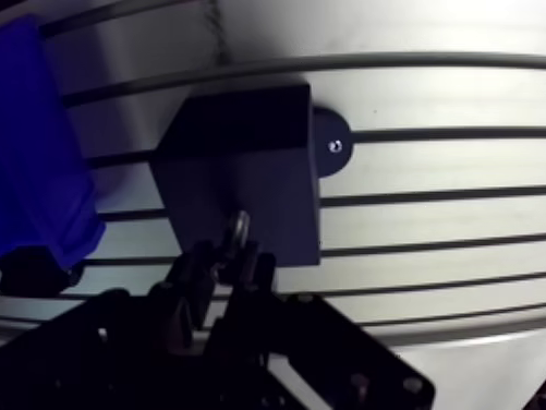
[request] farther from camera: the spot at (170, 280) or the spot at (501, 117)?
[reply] The spot at (501, 117) is further away.
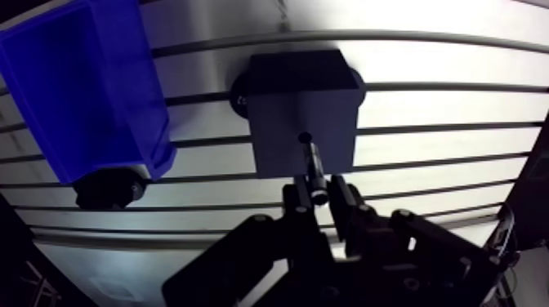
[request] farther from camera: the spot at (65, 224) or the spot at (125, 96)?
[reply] The spot at (65, 224) is further away.
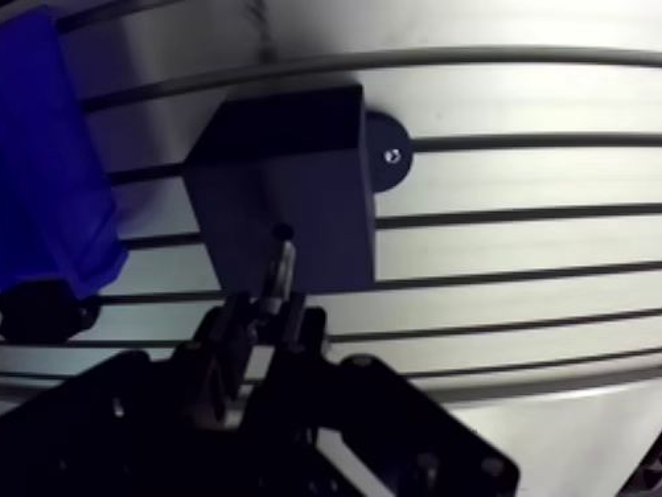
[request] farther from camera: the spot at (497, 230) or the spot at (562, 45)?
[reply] The spot at (497, 230) is further away.
